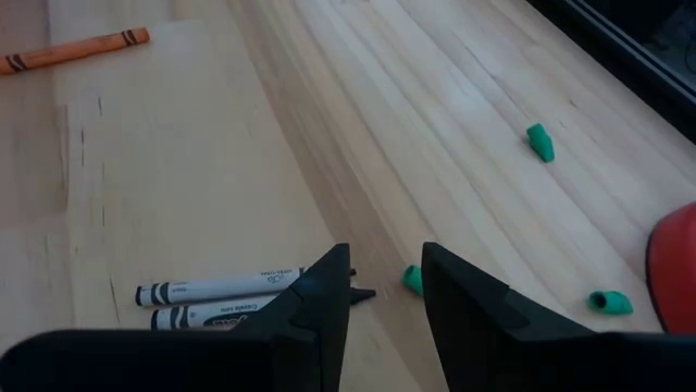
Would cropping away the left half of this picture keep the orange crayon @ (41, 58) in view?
No

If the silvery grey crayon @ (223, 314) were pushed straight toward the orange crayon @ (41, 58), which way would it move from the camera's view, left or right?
Left

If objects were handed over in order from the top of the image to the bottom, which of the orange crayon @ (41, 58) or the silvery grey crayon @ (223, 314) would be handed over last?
The silvery grey crayon

